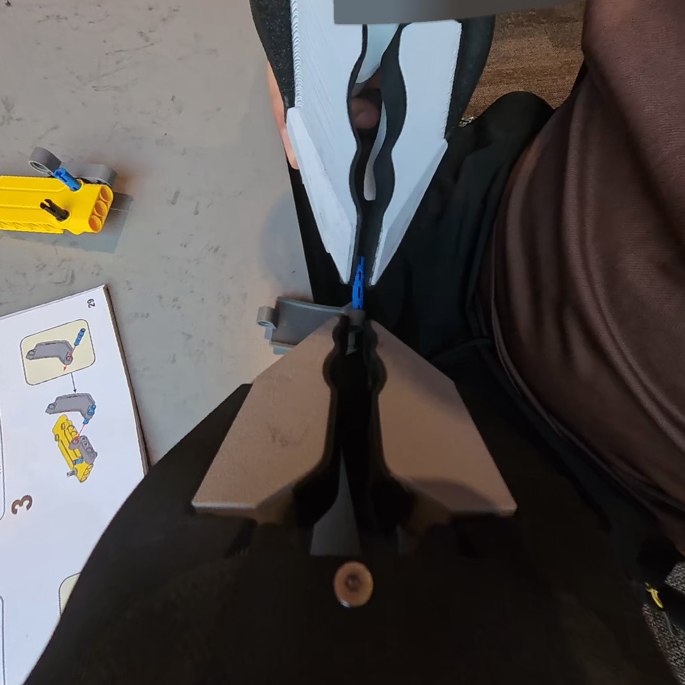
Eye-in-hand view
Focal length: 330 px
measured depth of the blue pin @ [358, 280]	139 millimetres
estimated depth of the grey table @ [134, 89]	196 millimetres
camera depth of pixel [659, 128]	149 millimetres
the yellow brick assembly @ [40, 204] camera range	147 millimetres
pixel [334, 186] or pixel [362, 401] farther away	Pixel [362, 401]
